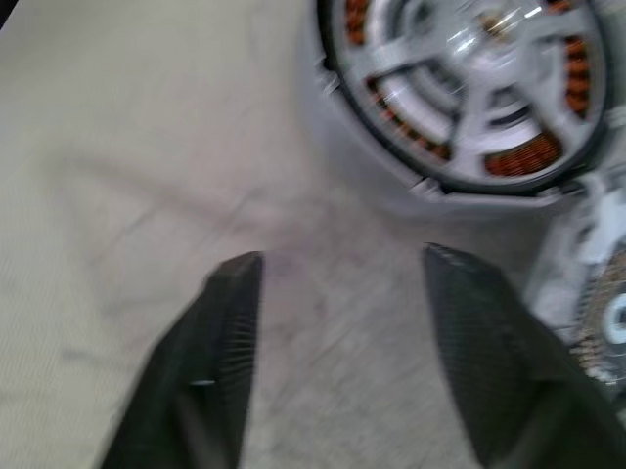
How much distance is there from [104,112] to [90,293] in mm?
52

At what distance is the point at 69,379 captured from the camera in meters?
0.10

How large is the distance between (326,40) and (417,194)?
5.0 centimetres

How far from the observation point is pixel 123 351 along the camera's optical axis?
10.2 centimetres

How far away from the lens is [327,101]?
112mm

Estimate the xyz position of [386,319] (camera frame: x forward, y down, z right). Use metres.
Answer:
(0.116, 0.025, 0.023)

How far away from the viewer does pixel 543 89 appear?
105 mm

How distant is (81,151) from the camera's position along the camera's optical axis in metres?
0.11

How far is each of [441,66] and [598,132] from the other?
0.150ft

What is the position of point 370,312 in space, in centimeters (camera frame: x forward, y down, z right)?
(11.5, 2.3, 1.8)

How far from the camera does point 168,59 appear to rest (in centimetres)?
11.5

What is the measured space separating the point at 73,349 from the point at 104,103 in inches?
2.72

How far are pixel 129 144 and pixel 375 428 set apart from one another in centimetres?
10.8

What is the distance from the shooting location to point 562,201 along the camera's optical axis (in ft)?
0.34

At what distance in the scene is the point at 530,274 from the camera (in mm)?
113

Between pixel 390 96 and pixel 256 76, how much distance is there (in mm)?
42

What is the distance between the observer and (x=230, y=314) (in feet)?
0.25

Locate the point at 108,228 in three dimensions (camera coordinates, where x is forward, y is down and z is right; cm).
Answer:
(10.6, -0.2, -5.5)
